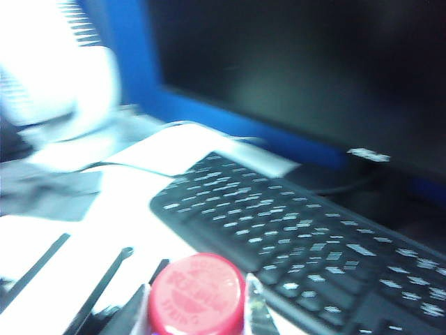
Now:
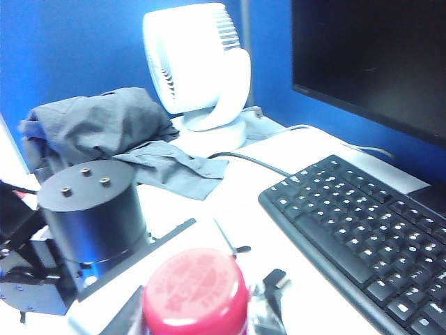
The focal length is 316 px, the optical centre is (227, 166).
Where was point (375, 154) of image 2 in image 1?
[252, 142]
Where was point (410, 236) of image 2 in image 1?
[289, 217]
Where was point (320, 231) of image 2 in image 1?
[211, 229]
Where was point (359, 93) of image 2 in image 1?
[226, 90]
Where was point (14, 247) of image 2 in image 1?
out of view
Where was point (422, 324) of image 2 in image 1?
[310, 296]
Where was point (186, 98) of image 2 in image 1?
[39, 106]
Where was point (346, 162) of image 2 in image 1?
[225, 155]
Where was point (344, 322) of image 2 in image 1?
hidden
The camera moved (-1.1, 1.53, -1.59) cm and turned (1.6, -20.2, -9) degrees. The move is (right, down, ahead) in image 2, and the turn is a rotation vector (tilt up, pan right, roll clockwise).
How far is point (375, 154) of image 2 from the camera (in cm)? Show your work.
In image 1: (252, 142)
Lens distortion: small
With the camera's turn undone = (252, 142) rotated by (-1.6, 20.2, 9) degrees = (375, 163)
Parallax in y = 163 - 154 = 9 px, too small to triangulate
Depth by eye ≈ 55.4 cm
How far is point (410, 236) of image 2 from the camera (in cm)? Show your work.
In image 1: (289, 217)
Lens distortion: small
With the camera's turn undone = (289, 217) rotated by (-1.6, 20.2, 9) degrees = (408, 254)
Parallax in y = 254 - 236 = 18 px
Pixels from centre = 254 - 166 = 88 px
Depth = (focal length × move down - pixels from centre × move ahead) / parallax = (316 × 1.53 - 88 × (-1.59)) / 18 = (483.48 - (-139.92)) / 18 = 623.4 / 18 = 34.6 cm
